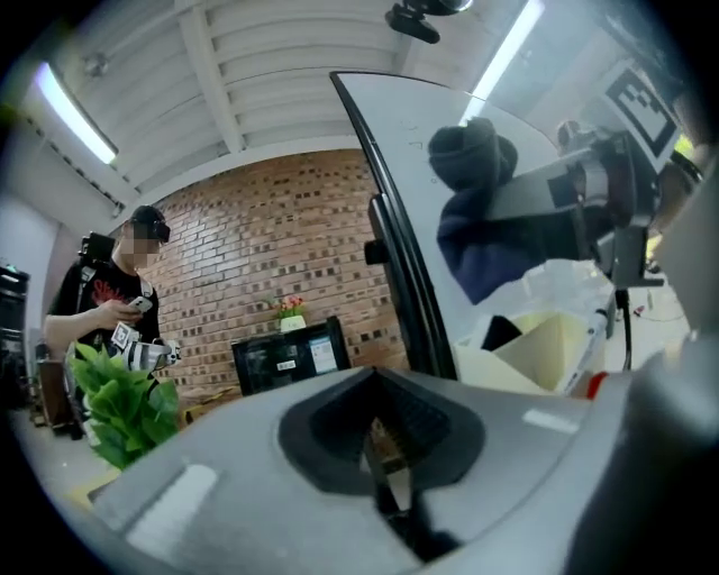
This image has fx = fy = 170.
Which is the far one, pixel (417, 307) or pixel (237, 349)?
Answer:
Pixel (237, 349)
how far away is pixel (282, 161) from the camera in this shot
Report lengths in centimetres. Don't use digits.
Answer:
One hundred two centimetres
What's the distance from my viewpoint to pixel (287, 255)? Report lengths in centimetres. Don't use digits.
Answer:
Ninety-one centimetres
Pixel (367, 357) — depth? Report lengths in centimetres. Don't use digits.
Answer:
Eighty-nine centimetres
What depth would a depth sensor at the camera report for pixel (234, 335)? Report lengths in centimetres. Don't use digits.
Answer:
Seventy-nine centimetres
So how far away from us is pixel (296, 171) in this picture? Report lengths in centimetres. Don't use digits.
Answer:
One hundred one centimetres
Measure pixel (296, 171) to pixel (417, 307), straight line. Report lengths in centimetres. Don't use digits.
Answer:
One hundred thirty-three centimetres
